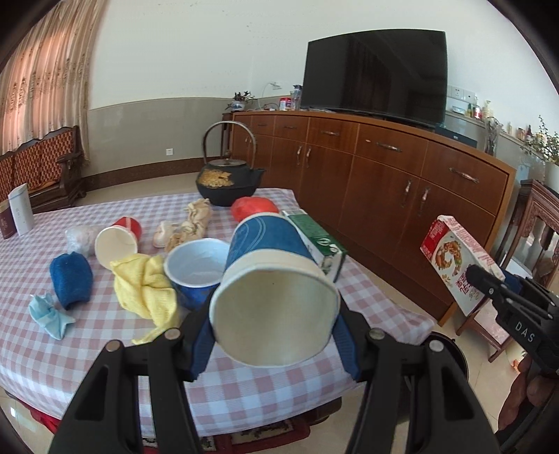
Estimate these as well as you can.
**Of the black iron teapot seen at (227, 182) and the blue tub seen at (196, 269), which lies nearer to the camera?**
blue tub

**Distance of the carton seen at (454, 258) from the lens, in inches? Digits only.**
6.0

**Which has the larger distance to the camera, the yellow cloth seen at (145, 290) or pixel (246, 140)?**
pixel (246, 140)

